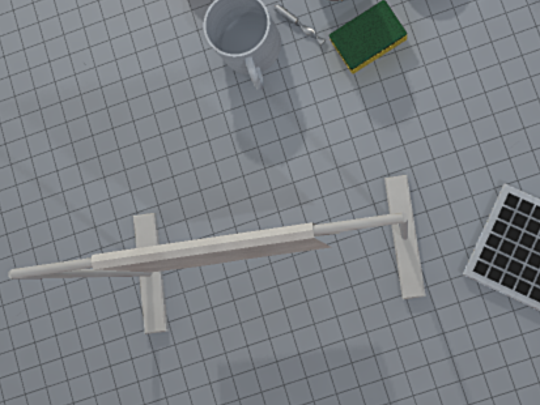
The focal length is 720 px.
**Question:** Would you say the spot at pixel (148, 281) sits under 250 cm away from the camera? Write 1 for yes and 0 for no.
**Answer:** 1

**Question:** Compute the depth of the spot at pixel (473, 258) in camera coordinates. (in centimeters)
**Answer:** Looks like 91.1 cm.

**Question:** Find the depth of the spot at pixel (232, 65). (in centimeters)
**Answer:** It's about 98.1 cm away.

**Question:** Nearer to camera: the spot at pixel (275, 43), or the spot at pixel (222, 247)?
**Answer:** The spot at pixel (222, 247) is the nearer one.

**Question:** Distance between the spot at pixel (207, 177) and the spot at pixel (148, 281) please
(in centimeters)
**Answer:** My estimate is 16.1 cm.

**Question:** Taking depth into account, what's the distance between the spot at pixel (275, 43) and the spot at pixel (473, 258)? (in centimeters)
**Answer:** They're about 38.4 cm apart.

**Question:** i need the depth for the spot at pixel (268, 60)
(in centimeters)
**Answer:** Close to 97.9 cm.

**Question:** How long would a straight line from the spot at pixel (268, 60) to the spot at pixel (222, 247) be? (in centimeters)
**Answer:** Looks like 42.7 cm.

